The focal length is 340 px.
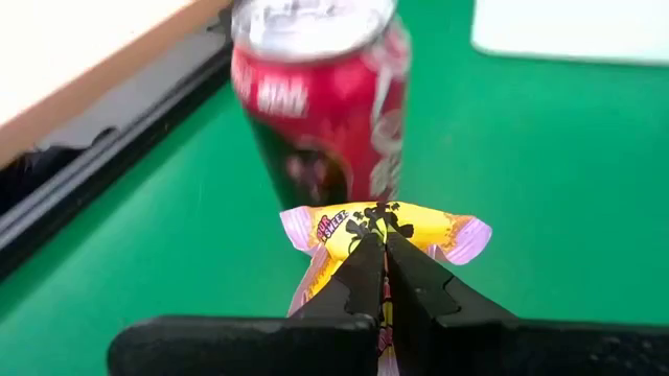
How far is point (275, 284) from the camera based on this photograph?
0.18 meters

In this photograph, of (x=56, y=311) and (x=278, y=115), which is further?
(x=56, y=311)

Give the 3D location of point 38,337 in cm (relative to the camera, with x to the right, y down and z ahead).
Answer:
(-15.8, 7.7, 17.7)

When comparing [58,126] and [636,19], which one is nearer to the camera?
[636,19]

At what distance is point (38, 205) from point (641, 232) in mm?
365

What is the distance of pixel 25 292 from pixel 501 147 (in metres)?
0.31

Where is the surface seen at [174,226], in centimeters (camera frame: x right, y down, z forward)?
(-10.4, 2.2, 21.5)

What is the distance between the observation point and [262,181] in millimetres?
233

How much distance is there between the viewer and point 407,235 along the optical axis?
0.372 feet

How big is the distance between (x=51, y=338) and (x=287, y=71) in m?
0.19

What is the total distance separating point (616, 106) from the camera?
0.824ft

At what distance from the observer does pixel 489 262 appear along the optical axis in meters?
0.18

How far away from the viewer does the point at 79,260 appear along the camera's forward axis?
0.20 m

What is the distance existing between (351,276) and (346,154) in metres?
0.06

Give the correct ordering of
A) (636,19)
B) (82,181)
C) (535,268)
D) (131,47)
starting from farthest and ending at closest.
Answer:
(131,47), (636,19), (82,181), (535,268)

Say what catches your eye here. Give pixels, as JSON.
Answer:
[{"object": "yellow wrapper", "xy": [378, 232]}]

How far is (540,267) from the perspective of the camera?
180 millimetres

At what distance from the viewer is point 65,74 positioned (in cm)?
30.5
